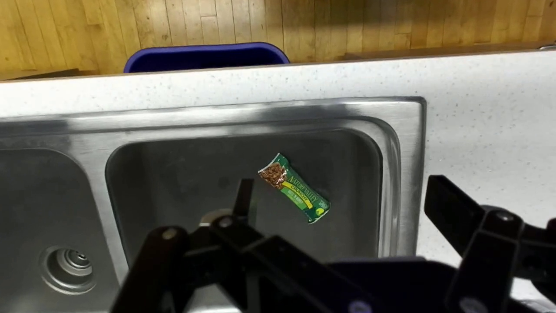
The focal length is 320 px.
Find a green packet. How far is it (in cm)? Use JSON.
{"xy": [297, 189], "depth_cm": 52.7}
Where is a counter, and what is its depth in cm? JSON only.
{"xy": [491, 130], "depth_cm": 38.6}
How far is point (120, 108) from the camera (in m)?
0.381
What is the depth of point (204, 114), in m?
0.377
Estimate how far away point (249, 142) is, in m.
0.522
